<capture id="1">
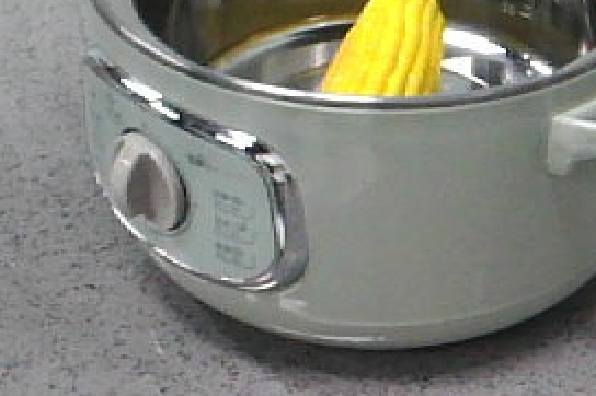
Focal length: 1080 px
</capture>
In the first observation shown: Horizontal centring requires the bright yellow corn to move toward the left.
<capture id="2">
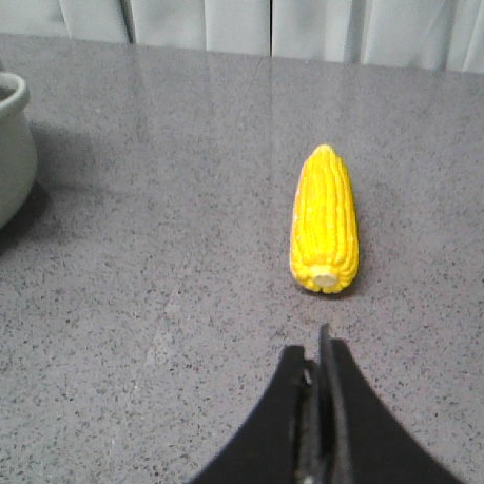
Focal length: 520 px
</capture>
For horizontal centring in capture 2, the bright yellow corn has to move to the left.
